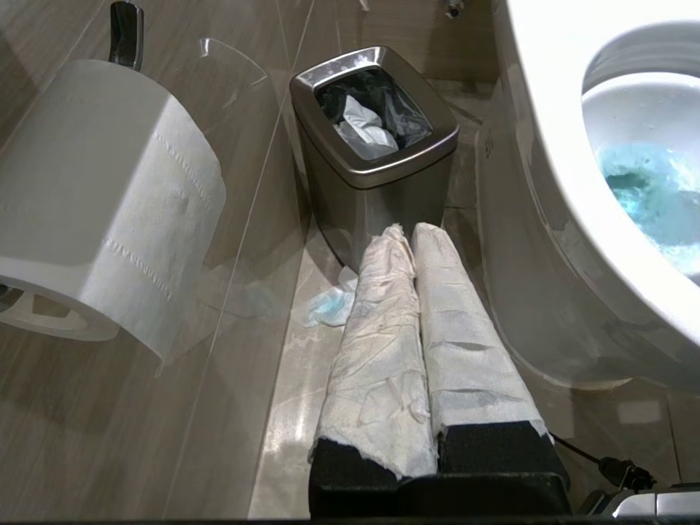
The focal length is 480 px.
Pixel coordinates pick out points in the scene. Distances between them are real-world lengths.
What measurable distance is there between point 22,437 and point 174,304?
0.485 ft

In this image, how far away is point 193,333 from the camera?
0.479 m

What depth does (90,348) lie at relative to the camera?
1.093 ft

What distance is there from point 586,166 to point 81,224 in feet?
1.343

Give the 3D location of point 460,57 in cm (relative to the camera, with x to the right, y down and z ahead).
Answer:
(24.5, -45.2, 103.9)

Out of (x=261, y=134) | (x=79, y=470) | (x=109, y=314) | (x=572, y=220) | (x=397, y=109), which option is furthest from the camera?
(x=397, y=109)

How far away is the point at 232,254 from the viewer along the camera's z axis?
558 millimetres

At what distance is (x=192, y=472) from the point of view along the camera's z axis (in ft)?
1.659

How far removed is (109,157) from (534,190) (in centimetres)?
38.1

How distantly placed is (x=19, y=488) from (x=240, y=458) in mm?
387

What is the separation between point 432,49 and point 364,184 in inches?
22.98

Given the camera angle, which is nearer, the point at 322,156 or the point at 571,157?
the point at 571,157

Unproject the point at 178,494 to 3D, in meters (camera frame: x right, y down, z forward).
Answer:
(-0.173, 0.234, 0.478)

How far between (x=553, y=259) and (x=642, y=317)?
0.109 metres

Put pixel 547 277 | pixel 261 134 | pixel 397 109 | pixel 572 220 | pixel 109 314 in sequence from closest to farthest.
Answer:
pixel 109 314
pixel 572 220
pixel 547 277
pixel 261 134
pixel 397 109

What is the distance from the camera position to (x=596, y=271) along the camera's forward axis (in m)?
0.390

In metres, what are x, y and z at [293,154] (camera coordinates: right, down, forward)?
(-0.091, -0.175, 0.778)

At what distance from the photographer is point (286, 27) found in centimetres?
66.7

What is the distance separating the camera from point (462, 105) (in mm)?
1062

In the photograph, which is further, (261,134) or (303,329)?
(303,329)

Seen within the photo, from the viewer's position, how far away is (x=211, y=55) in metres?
0.453

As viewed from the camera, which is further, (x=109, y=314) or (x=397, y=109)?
(x=397, y=109)

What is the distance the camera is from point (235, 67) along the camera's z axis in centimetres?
51.0
